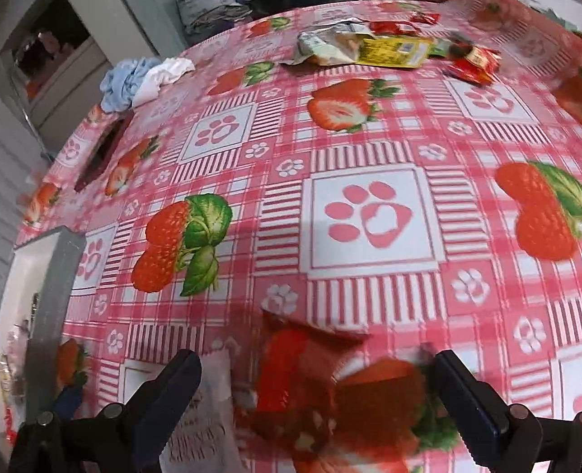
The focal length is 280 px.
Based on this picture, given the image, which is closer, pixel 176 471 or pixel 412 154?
pixel 176 471

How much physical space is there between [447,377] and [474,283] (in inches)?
2.12

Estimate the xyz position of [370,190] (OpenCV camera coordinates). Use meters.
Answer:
(0.046, -0.027, 0.158)

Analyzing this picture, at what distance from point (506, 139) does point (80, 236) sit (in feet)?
1.286

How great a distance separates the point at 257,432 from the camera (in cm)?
10.7

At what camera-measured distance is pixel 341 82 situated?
9.26 inches

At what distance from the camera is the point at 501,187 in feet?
0.436

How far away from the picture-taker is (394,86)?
21.2 centimetres

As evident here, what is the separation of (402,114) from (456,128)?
0.142 ft

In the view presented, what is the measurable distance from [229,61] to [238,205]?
325 millimetres

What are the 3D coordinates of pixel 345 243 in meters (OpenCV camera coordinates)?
(0.029, 0.003, 0.145)

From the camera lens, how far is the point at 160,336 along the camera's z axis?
15.1 cm

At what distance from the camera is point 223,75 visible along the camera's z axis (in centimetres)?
33.6

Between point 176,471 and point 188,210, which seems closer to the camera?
point 176,471

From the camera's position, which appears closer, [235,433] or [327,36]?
[235,433]

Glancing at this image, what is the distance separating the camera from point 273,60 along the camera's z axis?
12.46 inches

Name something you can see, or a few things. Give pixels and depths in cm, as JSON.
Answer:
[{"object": "red packet", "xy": [295, 379], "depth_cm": 11.6}]

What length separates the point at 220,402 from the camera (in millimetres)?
111
